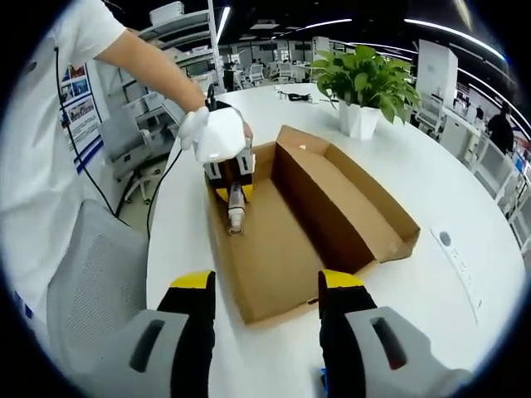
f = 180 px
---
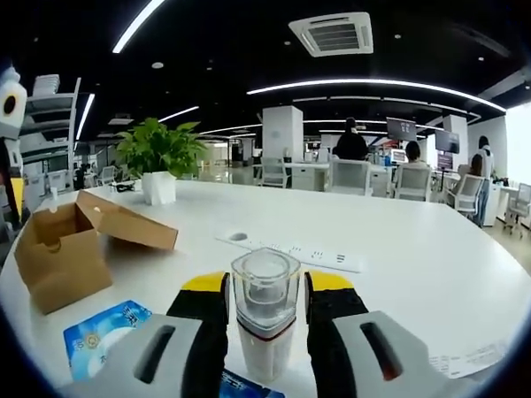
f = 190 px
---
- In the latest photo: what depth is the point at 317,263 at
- About 29.0 centimeters.
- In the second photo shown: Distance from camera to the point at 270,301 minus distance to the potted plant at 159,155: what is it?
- About -49.9 centimeters.
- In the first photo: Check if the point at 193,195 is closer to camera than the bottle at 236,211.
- No.
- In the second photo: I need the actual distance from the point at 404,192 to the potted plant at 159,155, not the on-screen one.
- About 234.0 centimeters.
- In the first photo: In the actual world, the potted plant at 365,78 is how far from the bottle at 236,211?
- About 46.1 centimeters.
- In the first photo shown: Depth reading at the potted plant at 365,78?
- About 32.9 centimeters.
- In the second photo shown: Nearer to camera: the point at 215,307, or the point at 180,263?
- The point at 215,307.
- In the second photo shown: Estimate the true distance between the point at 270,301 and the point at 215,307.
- About 2.6 centimeters.
